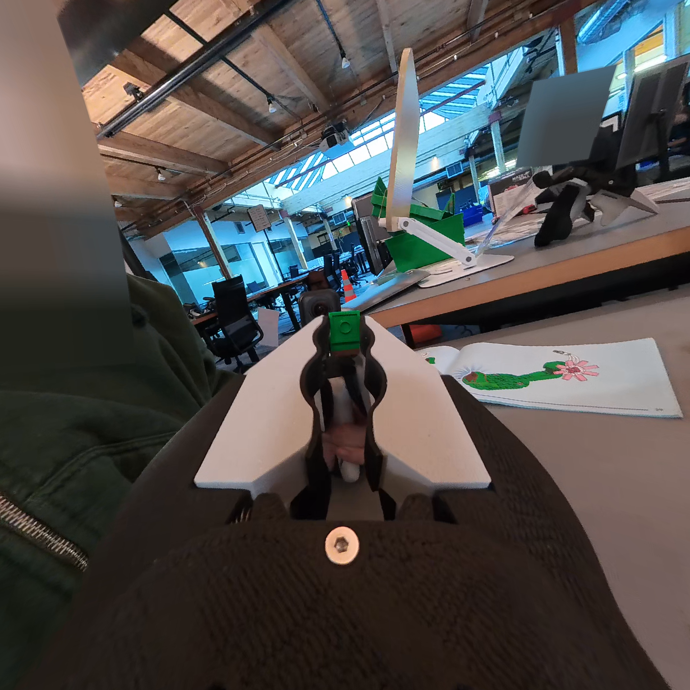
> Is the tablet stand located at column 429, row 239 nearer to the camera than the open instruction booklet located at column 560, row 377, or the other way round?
In the depth comparison of the open instruction booklet located at column 560, row 377 and the tablet stand located at column 429, row 239, the closer one is the open instruction booklet.
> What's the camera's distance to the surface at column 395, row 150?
The camera depth at the surface at column 395, row 150 is 423 mm.
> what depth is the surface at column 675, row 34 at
The surface at column 675, row 34 is at a depth of 3933 mm.
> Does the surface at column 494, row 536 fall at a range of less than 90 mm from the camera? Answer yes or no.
yes
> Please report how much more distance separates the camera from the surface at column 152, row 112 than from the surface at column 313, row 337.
From the viewpoint, the surface at column 152, row 112 is farther than the surface at column 313, row 337 by approximately 3565 mm.
